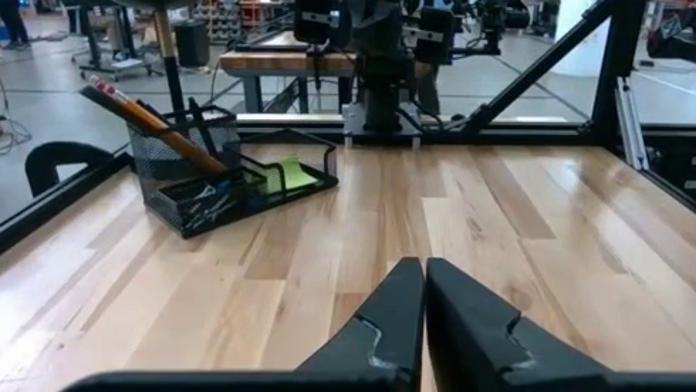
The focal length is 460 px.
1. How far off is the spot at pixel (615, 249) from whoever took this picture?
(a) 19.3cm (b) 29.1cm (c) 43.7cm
c
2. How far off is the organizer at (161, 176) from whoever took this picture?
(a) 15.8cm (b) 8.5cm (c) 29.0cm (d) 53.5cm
d
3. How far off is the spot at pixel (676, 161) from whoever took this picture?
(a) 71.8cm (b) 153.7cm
a
